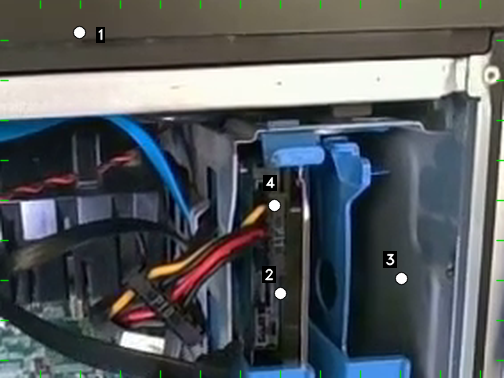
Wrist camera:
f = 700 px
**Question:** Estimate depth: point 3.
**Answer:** 10.4 in.

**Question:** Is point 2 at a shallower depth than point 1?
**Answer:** No.

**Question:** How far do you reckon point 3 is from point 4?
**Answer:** 3.2 in.

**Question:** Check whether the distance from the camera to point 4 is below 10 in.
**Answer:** Yes.

